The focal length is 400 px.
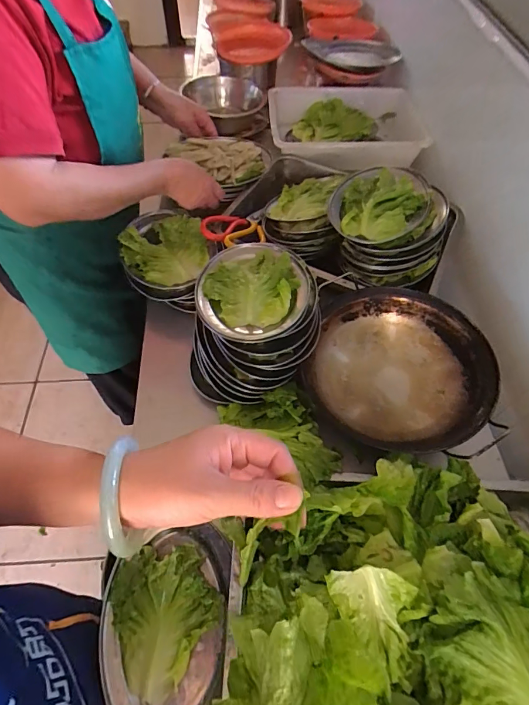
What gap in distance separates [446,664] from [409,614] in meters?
0.049

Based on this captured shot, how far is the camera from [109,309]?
87.2cm

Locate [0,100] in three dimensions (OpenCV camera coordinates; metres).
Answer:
(-0.291, -0.278, 0.436)

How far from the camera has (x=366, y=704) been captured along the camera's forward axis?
8.02 inches

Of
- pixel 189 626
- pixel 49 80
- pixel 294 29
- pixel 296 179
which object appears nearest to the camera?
pixel 189 626

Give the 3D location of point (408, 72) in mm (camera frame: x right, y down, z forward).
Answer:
(370, -719, 1015)

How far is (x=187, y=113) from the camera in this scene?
0.813 m

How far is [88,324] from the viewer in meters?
0.845

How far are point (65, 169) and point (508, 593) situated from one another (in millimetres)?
703

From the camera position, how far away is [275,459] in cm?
27.4

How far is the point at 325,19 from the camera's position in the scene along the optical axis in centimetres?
118.6

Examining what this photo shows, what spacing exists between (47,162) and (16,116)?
0.184 ft

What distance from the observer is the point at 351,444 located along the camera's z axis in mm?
541

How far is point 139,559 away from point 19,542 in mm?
1049

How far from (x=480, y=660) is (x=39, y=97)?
734 millimetres

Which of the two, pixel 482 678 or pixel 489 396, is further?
pixel 489 396

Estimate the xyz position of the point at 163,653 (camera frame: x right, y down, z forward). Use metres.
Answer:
(-0.105, 0.313, 0.411)

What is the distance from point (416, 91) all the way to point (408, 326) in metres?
0.689

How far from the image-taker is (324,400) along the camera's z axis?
561mm

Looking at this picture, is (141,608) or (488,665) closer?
(488,665)

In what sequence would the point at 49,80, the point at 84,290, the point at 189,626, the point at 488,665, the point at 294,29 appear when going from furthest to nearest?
1. the point at 294,29
2. the point at 84,290
3. the point at 49,80
4. the point at 189,626
5. the point at 488,665

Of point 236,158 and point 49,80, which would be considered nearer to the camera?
point 49,80

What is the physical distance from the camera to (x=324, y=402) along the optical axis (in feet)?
1.825
